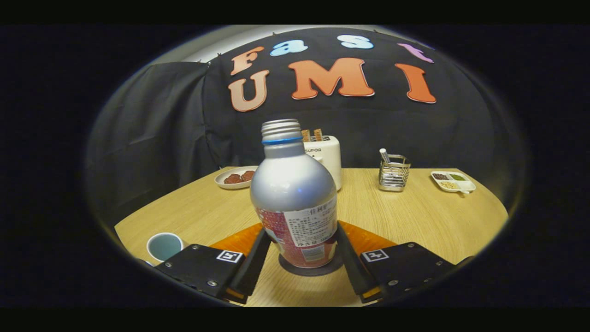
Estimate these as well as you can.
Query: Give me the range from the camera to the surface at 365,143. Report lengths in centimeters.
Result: ~64.4 centimeters.
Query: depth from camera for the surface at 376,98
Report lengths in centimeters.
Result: ~52.9 centimeters.
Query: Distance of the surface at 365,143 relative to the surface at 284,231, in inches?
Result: ~26.0 inches.
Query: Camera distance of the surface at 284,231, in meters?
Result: ~0.101 meters.
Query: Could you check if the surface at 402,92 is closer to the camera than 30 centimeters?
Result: No.
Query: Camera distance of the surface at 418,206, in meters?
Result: ~0.262 meters.
